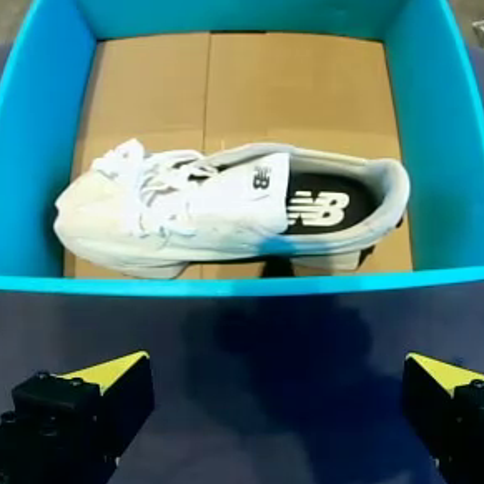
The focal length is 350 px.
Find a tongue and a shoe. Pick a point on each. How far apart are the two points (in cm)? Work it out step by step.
Tongue: pixel (243, 193), depth: about 21.7 cm
Shoe: pixel (143, 215), depth: about 23.4 cm
Offset across the image: about 7.4 cm
Depth offset = 23.4 - 21.7 = 1.7 cm
Total distance = sqrt(offset across the image^2 + depth offset^2) = sqrt(7.4^2 + 1.7^2) = 7.6 cm
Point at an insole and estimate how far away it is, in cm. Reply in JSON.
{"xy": [325, 205], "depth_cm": 28.5}
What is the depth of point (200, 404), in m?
0.30
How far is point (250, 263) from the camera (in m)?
0.32
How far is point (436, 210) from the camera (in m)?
0.30
